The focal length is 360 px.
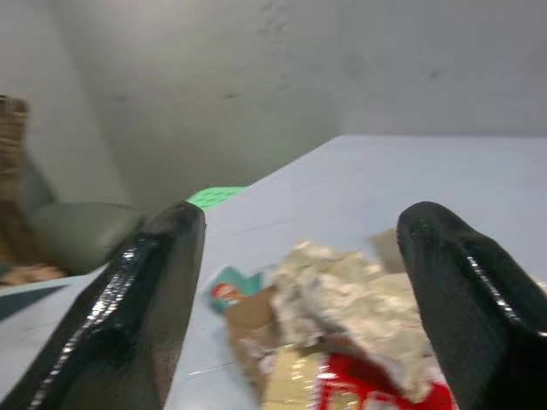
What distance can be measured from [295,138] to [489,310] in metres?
0.92

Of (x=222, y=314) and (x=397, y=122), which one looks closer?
(x=222, y=314)

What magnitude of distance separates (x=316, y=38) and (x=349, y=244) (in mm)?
616

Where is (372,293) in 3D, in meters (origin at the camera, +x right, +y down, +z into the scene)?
(0.074, 0.067, 0.265)

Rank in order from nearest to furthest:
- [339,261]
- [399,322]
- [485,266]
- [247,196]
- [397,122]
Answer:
[485,266], [399,322], [339,261], [247,196], [397,122]

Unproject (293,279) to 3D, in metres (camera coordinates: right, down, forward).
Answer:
(0.017, 0.062, 0.298)

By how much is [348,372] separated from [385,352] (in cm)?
3.6

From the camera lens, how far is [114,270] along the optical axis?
2.55 inches

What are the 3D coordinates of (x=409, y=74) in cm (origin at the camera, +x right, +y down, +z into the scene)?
(31.5, -30.0, 81.0)

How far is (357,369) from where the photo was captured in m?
0.23

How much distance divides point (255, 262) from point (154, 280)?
0.35m

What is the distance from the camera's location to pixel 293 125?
3.119 feet

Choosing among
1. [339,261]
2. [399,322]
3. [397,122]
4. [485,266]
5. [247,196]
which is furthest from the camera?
[397,122]

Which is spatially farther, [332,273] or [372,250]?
[372,250]

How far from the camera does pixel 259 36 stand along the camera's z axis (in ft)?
2.96

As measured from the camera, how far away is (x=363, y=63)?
2.697 feet

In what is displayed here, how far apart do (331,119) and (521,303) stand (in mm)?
864

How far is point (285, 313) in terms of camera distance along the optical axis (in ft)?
0.93

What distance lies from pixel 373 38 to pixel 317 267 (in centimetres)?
69.8

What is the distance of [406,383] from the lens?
8.19 inches

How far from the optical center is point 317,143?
3.049 ft

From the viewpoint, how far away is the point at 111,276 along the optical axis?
6.3 cm
